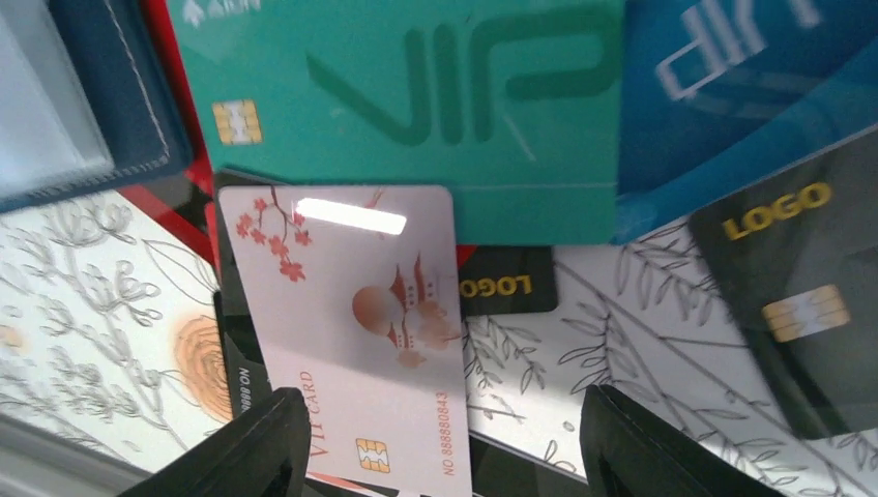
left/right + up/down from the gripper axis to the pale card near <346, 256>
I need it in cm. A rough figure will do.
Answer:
Move 2 cm to the left and 3 cm up.
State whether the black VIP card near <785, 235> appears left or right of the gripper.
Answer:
Right, no doubt.
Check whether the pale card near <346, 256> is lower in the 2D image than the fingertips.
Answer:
No.
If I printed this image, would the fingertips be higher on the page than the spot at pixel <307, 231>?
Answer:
No.
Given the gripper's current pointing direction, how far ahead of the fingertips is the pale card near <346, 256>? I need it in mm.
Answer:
That'd be 15 mm.
